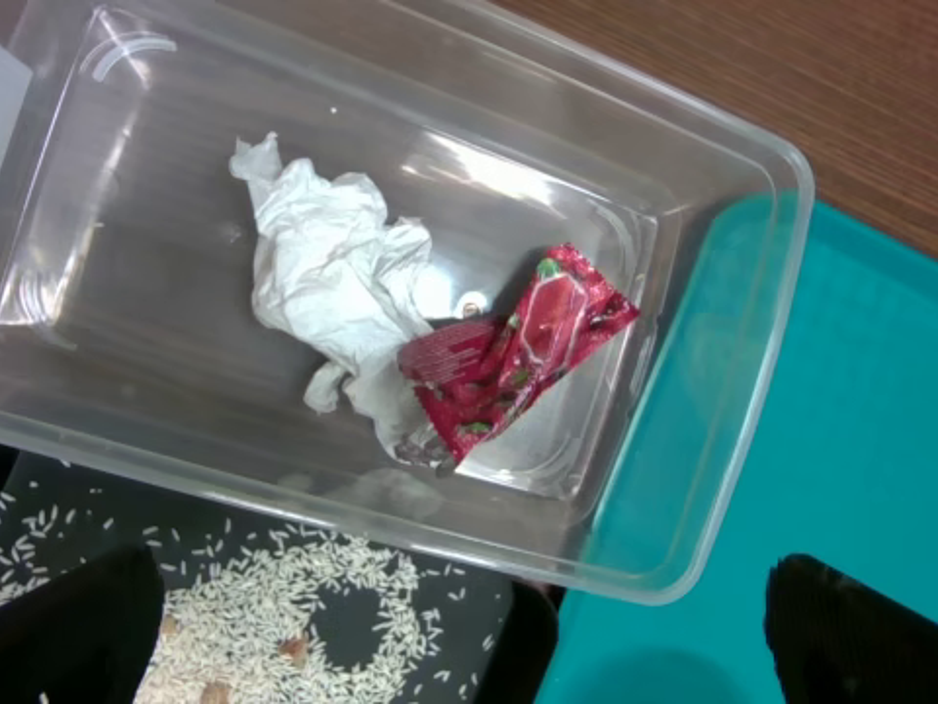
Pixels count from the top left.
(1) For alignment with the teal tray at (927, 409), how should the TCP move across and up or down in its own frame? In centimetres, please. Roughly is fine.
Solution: 28cm to the right; 13cm down
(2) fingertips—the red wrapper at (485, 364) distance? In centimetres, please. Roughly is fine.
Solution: about 20cm
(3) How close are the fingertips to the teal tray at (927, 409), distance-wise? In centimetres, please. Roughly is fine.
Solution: about 40cm
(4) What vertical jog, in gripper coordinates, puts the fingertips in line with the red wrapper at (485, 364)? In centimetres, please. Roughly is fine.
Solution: 6cm down
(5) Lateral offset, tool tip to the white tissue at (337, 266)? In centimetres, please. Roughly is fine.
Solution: 5cm to the left
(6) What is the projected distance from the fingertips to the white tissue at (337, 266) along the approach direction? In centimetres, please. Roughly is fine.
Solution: about 18cm
